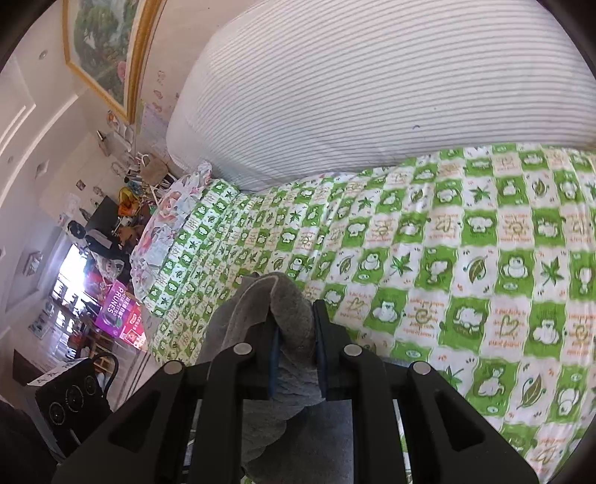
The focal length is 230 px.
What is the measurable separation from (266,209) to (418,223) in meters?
0.335

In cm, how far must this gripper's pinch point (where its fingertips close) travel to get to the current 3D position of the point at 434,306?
11.9

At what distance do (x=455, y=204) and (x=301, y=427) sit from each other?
0.790 feet

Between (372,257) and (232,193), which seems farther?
(232,193)

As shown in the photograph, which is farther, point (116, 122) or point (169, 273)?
point (116, 122)

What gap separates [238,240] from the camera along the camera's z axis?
515 mm

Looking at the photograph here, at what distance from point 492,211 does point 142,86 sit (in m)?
1.391

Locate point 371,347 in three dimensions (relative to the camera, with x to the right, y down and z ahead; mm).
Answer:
(68, 92, 184)

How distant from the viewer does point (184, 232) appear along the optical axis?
1.926 ft

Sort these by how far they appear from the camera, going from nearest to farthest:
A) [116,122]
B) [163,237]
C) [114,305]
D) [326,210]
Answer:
[326,210] < [163,237] < [116,122] < [114,305]

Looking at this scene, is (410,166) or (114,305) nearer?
(410,166)

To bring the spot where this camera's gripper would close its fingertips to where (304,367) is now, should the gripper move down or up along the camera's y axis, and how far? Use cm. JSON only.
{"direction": "down", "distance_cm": 2.0}

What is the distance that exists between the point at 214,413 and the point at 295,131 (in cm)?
46.1

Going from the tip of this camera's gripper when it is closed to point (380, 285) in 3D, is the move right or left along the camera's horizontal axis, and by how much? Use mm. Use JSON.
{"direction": "right", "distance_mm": 83}

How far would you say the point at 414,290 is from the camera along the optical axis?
183mm

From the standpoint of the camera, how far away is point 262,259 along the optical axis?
0.408 m

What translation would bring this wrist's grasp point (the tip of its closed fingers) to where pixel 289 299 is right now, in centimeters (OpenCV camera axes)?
(-0.4, -1.2, -2.7)

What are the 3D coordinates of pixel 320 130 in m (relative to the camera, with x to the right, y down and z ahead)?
(0.045, -0.215, 0.390)

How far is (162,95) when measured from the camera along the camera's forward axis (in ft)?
2.576

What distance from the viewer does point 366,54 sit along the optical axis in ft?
0.736

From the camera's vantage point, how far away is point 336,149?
413 millimetres

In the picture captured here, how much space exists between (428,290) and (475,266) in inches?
1.89

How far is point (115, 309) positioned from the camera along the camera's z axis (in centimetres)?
165.5

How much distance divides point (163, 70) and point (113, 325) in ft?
7.303

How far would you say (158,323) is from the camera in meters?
0.693

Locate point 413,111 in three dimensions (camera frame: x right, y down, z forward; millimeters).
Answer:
(174, -199, 264)

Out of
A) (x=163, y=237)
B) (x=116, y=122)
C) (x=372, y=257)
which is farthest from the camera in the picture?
(x=116, y=122)
